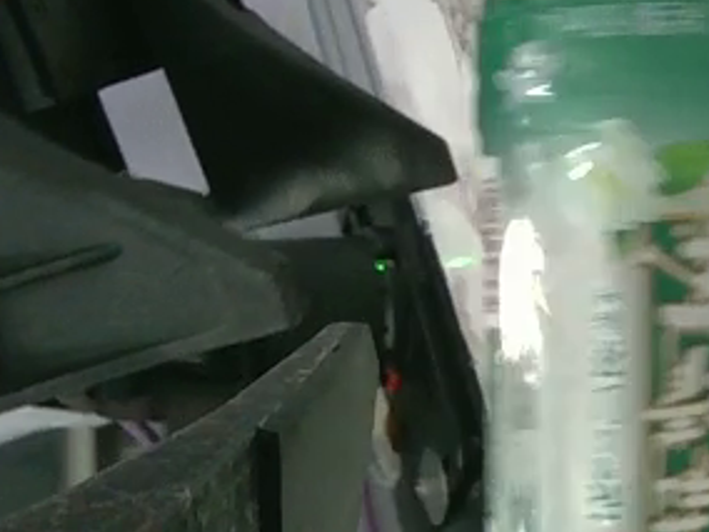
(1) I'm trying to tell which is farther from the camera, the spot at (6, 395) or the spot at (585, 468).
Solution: From the camera's viewpoint, the farther of the spot at (6, 395) and the spot at (585, 468) is the spot at (6, 395).
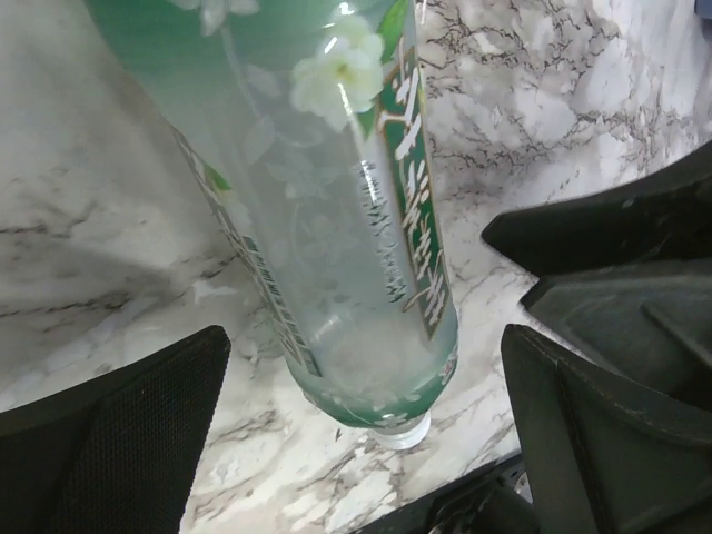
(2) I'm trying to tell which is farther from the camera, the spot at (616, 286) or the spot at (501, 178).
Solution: From the camera's viewpoint, the farther of the spot at (616, 286) and the spot at (501, 178) is the spot at (501, 178).
